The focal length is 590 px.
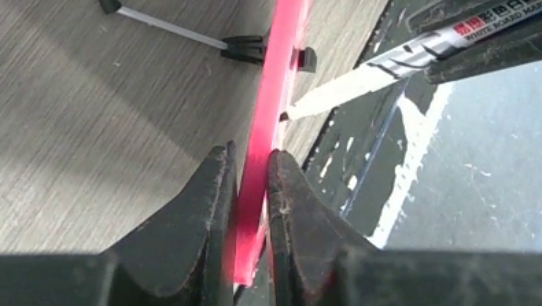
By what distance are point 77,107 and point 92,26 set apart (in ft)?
0.16

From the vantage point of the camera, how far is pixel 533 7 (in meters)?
0.17

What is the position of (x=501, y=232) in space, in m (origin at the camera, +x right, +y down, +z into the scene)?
(0.267, 0.091, 0.706)

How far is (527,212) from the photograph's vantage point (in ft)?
2.46

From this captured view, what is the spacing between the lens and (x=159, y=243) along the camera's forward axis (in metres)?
0.09

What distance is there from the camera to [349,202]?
1.691 ft

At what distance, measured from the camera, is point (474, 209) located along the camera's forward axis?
2.165 ft

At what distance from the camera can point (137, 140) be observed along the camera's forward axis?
14.68 inches

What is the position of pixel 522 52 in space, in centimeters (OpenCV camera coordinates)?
(7.1, -2.9, 16.8)

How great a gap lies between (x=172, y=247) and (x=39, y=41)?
0.28 m

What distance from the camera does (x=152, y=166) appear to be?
0.38m

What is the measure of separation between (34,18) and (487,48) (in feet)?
0.81

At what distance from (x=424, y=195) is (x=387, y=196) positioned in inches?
2.33

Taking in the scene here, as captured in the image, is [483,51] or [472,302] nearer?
[472,302]

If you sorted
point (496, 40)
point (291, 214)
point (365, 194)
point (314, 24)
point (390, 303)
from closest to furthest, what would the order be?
point (390, 303)
point (291, 214)
point (496, 40)
point (314, 24)
point (365, 194)

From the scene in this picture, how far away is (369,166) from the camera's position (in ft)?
1.74

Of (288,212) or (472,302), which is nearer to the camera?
(472,302)

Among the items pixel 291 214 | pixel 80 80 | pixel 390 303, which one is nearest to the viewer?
pixel 390 303

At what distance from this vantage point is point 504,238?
0.71 metres

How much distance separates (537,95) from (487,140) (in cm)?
13.5

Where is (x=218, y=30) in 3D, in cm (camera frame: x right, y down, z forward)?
(-3.6, -8.5, 40.6)

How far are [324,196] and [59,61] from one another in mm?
246

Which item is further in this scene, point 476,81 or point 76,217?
point 476,81
